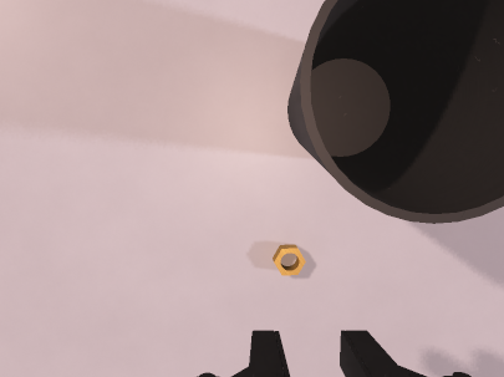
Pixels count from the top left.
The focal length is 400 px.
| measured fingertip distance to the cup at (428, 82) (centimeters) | 13.5 |
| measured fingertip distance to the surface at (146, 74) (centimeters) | 16.8 |
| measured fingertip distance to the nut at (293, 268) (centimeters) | 10.7 |
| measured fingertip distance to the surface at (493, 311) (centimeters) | 18.0 |
